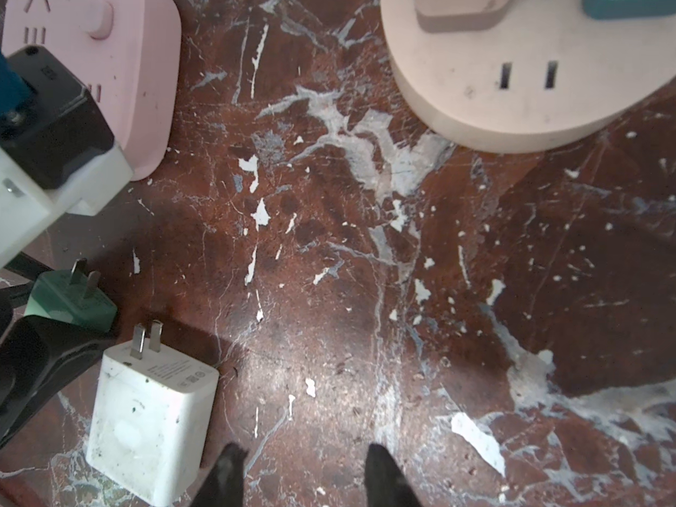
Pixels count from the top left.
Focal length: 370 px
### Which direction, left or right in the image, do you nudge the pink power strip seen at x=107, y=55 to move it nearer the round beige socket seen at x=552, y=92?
Right.

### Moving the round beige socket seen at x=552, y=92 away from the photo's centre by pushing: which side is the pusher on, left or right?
Left.

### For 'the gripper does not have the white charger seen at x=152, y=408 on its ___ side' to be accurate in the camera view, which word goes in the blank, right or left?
Right.

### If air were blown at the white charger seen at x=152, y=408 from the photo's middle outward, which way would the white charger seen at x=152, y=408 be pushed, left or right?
Left.

